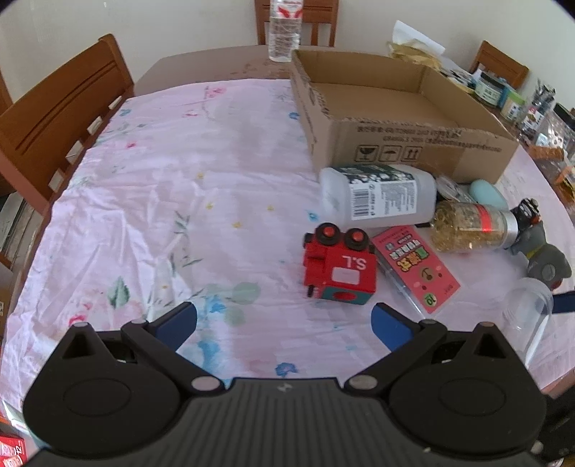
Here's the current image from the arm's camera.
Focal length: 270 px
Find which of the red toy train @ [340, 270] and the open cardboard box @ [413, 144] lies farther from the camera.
open cardboard box
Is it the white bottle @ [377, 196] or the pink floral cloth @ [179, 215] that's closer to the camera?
white bottle
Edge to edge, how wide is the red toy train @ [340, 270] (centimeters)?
5.0
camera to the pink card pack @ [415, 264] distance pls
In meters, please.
0.194
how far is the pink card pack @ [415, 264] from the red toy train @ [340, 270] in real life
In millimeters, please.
71
